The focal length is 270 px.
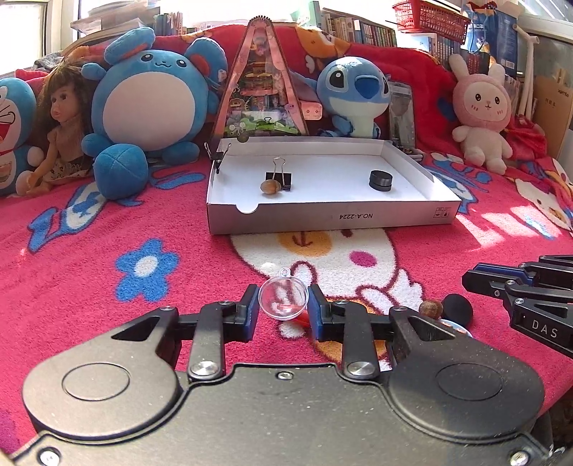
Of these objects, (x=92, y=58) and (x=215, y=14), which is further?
(x=215, y=14)

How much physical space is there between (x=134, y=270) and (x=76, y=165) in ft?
1.041

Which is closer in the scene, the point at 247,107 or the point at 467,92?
the point at 247,107

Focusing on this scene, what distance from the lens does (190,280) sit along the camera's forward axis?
0.210 metres

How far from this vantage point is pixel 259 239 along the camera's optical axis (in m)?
0.259

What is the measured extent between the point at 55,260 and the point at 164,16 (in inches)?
18.73

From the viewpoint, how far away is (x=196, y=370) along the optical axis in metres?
0.058

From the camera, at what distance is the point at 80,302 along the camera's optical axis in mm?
171

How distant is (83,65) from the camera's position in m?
0.289

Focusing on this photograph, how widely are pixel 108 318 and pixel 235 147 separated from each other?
338mm

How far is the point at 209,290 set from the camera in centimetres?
20.4

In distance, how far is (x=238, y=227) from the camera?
255 millimetres

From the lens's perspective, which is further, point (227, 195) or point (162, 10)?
point (162, 10)

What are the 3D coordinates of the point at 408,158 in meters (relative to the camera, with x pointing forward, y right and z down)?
(0.395, 0.203, -0.110)

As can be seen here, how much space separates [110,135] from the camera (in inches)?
12.95

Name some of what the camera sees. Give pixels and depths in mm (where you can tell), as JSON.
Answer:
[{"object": "binder clip", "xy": [278, 177], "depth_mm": 341}, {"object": "black puck", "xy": [380, 179], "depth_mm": 355}, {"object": "pink blanket", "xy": [90, 287], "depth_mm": 187}, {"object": "white cardboard box", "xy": [333, 219], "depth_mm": 267}, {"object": "clear capsule", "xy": [284, 299]}]

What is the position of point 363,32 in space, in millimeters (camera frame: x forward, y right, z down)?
(506, 192, -470)

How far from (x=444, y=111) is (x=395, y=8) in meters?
0.336
